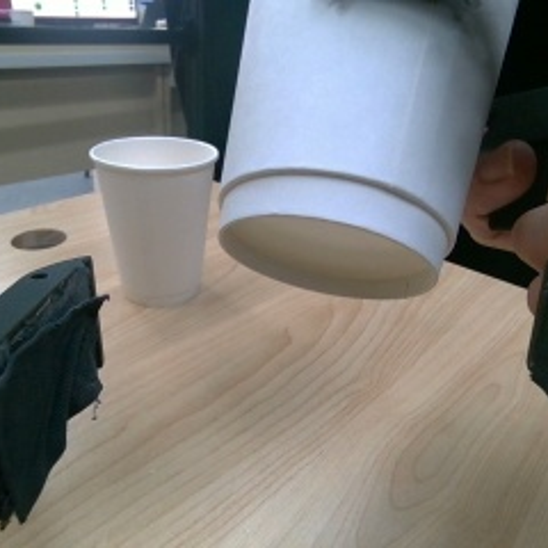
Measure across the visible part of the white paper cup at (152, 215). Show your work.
Real size ≈ 12.8 cm
Edge pixels: (152, 138), (152, 304)
Size in pixels = 304 - 138 = 166 px
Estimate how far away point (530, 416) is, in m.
0.29
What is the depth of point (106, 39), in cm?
144.7
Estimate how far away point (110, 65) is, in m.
1.70
